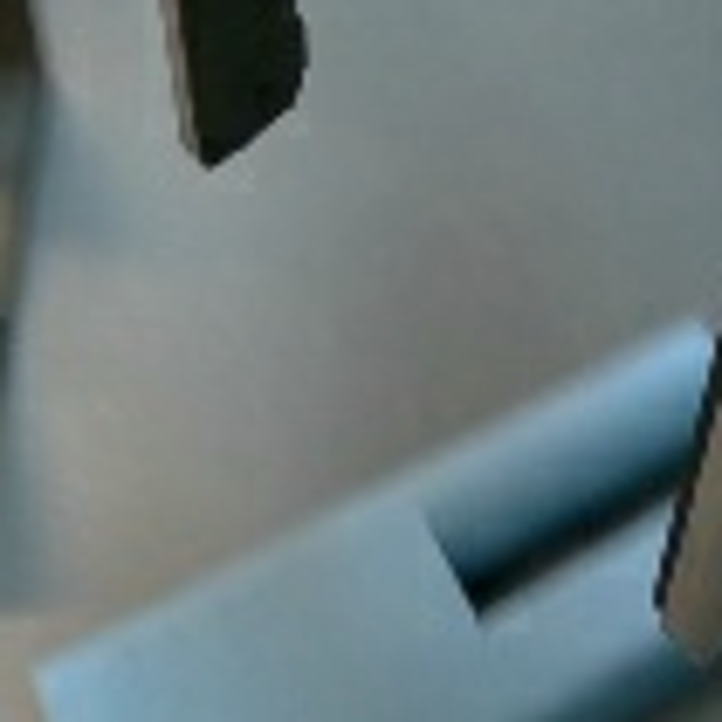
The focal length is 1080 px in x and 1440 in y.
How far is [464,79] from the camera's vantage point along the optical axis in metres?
0.313

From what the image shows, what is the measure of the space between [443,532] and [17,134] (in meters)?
0.145

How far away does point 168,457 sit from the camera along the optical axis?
23.9cm

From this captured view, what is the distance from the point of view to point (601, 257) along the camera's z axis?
0.276m

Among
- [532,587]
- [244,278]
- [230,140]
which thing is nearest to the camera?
[230,140]

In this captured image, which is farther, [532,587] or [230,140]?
[532,587]

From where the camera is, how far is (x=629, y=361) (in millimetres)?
233

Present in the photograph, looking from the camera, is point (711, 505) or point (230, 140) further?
point (230, 140)

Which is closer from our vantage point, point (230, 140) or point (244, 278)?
point (230, 140)

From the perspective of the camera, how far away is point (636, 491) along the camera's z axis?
23.0cm

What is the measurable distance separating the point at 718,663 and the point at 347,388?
95 millimetres

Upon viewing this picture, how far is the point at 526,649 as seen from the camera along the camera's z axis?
0.633 feet

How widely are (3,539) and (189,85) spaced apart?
0.102 m

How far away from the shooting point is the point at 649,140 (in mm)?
300

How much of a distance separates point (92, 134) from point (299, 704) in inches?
6.08

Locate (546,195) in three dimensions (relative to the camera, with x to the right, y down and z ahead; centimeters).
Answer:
(4.9, -3.2, 28.7)

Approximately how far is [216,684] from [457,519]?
0.054 meters

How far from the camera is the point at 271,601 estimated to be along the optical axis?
0.645 ft

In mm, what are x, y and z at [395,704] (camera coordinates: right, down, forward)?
(6, 46, 186)

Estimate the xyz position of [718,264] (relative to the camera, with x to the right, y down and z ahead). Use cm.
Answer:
(9.2, -1.8, 27.5)

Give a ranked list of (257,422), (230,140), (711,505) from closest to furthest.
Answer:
(711,505), (230,140), (257,422)

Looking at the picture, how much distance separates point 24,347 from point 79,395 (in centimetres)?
1.8

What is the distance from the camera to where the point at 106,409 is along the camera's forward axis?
0.246 metres
